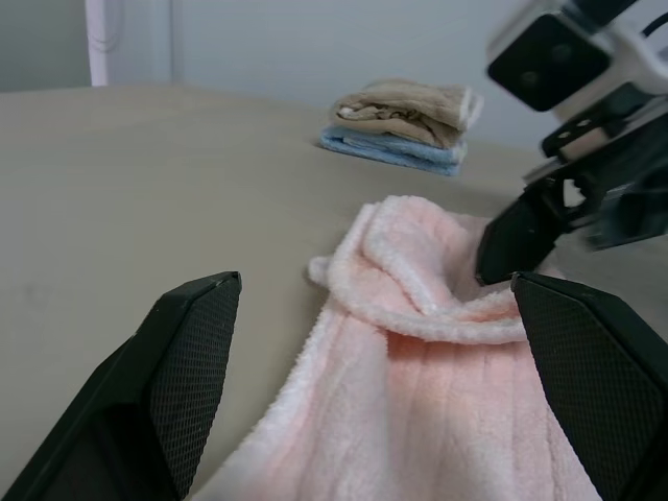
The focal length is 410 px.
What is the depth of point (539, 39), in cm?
17.3
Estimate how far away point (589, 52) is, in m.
0.170
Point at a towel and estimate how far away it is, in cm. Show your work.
Position in the image: (388, 148)
Endpoints: (321, 142), (463, 159)
Apparent span = √((463 − 321)² + (159 − 142)²) = 143 px
Physical span ≈ 16.0 cm
Distance from the camera = focal length × physical span / apparent span = 410 × 16.0 / 143 = 45.9 cm
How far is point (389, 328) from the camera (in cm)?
15.6
